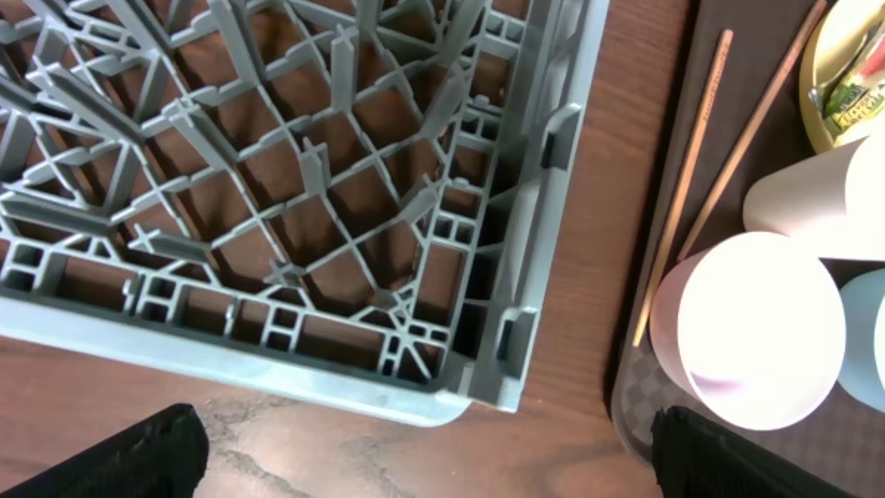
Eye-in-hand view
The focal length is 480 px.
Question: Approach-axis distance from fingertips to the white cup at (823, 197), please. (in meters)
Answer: ~0.193 m

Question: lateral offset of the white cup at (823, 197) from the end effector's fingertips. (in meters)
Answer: right by 0.229 m

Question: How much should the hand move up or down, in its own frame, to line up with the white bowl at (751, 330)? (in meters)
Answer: down by 0.112 m

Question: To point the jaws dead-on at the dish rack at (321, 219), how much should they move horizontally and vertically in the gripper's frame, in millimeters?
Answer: left by 63 mm and down by 31 mm

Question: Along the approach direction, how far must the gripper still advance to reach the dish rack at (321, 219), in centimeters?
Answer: ~20.0 cm

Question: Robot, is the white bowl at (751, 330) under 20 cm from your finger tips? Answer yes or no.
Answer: no

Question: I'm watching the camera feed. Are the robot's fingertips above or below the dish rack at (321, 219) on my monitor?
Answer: below

